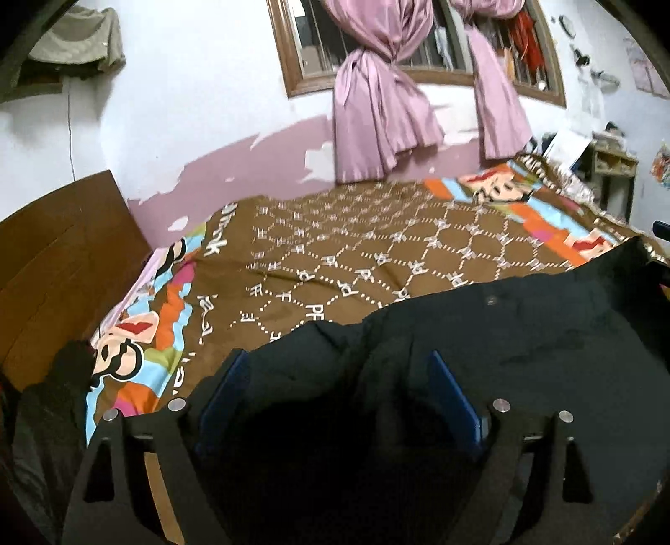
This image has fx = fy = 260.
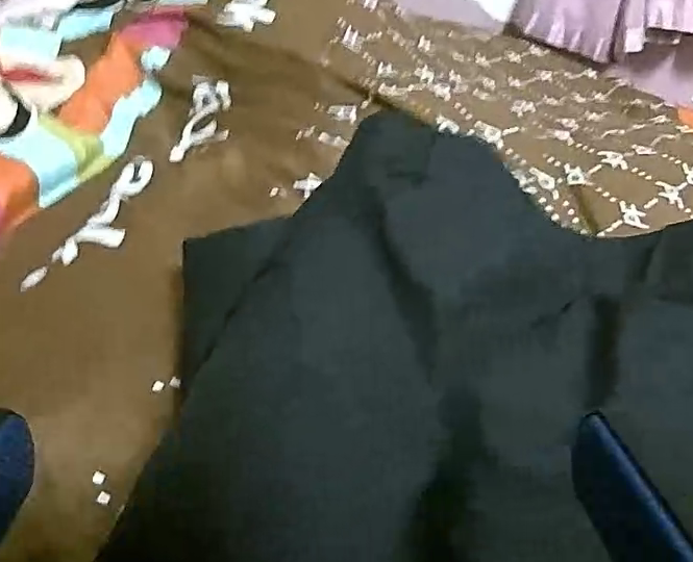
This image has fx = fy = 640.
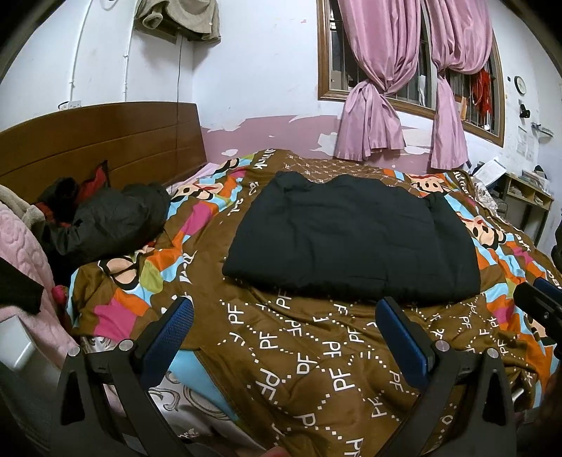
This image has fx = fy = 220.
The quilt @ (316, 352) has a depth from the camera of 27.7 centimetres.
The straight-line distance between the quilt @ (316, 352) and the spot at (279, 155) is 107.4 centimetres.
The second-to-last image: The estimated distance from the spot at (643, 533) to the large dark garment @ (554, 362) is 9.5 centimetres.
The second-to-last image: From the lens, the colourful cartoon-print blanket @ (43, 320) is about 32.7 centimetres away.
